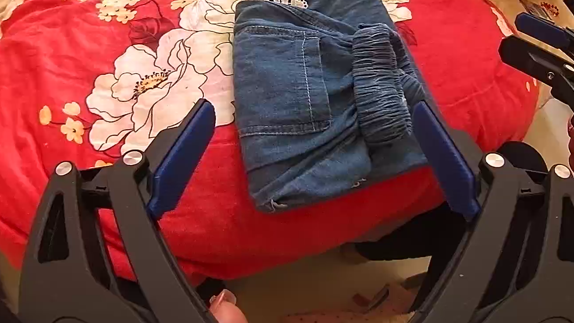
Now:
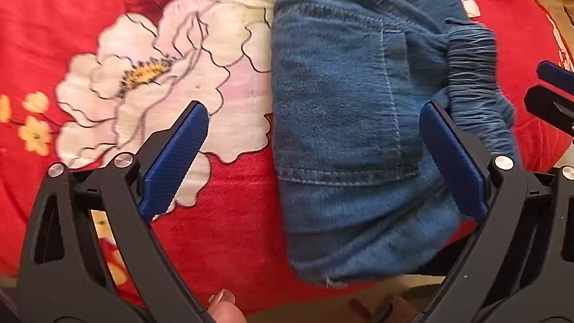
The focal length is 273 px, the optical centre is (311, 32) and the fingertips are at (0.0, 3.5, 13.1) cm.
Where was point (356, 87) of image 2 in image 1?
[283, 74]
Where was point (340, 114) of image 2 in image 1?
[272, 91]
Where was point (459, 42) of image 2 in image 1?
[359, 39]
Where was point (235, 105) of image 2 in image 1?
[211, 97]
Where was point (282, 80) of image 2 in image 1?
[237, 75]
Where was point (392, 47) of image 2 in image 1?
[310, 48]
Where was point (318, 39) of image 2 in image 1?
[259, 48]
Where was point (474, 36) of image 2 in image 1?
[370, 33]
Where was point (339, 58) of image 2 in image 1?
[273, 58]
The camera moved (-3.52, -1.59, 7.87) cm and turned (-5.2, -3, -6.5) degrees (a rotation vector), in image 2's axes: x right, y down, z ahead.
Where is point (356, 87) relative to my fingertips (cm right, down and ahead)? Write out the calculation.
Match in image 1: (283, 74)
Lens distortion: small
Without the rotation = (283, 74) rotated by (5.2, 3, 6.5) degrees = (294, 46)
Parallax in x = 294 - 356 = -62 px
Pixels from centre = 294 - 311 = -17 px
Depth = (focal length * move right - pixels from centre * move ahead) / parallax = (273 * (-3.52) - (-17) * 7.87) / (-62) = (-960.96 - (-133.79)) / (-62) = -827.17 / (-62) = 13.3 cm
Right of the camera = (x - centre x) * depth / focal length = (356 - 311) * 13.3 / 273 = 2.2 cm
Down from the camera = (y - centre y) * depth / focal length = (87 - 32) * 13.3 / 273 = 2.7 cm
From the fingertips = (right, down, depth) - fingertips = (2.2, 2.7, 13.3) - (0.0, 3.5, 13.1) = (2.2, -0.8, 0.2) cm
Would closing now pinch that exact spot? maybe
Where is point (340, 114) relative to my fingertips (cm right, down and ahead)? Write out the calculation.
Match in image 1: (272, 91)
Lens distortion: small
Without the rotation = (272, 91) rotated by (5.2, 3, 6.5) degrees = (282, 61)
Parallax in x = 282 - 340 = -58 px
Pixels from centre = 282 - 311 = -29 px
Depth = (focal length * move right - pixels from centre * move ahead) / parallax = (273 * (-3.52) - (-29) * 7.87) / (-58) = (-960.96 - (-228.23)) / (-58) = -732.73 / (-58) = 12.6 cm
Right of the camera = (x - centre x) * depth / focal length = (340 - 311) * 12.6 / 273 = 1.3 cm
Down from the camera = (y - centre y) * depth / focal length = (114 - 32) * 12.6 / 273 = 3.8 cm
From the fingertips = (right, down, depth) - fingertips = (1.3, 3.8, 12.6) - (0.0, 3.5, 13.1) = (1.3, 0.3, -0.5) cm
Would closing now pinch that exact spot? yes
